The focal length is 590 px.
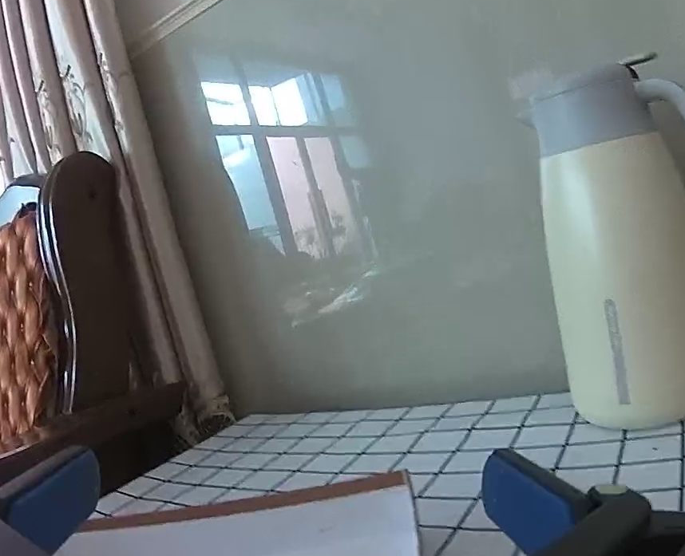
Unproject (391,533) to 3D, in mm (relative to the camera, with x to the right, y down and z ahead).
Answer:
(32, 157, 345)

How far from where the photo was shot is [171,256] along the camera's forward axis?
2.533 feet

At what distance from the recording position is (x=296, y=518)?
355 mm

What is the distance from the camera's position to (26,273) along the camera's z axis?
714 millimetres

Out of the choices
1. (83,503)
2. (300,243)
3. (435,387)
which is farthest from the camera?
(300,243)

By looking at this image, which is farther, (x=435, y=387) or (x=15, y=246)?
(x=15, y=246)

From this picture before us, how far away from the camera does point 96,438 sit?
61.2cm

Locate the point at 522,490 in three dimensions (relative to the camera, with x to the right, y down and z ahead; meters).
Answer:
(0.036, 0.041, 0.108)

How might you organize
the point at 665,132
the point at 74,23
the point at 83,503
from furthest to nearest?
the point at 74,23 > the point at 665,132 > the point at 83,503

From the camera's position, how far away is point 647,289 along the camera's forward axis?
1.267 feet

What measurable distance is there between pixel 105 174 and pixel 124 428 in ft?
1.138

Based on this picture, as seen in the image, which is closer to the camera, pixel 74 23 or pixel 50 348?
pixel 50 348

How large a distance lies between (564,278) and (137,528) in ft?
1.175

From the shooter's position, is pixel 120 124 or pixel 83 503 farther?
pixel 120 124

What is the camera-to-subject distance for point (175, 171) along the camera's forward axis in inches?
31.29

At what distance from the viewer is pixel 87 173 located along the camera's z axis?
0.739 meters

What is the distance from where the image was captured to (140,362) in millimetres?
781

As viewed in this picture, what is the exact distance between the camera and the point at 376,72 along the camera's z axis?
62.0 cm

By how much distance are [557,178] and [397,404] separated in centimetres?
34.4

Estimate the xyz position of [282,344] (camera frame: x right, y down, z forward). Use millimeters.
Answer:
(-75, 83, 746)

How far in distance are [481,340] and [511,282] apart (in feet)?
0.226

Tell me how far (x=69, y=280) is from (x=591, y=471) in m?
0.615

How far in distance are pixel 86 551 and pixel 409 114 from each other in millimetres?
507
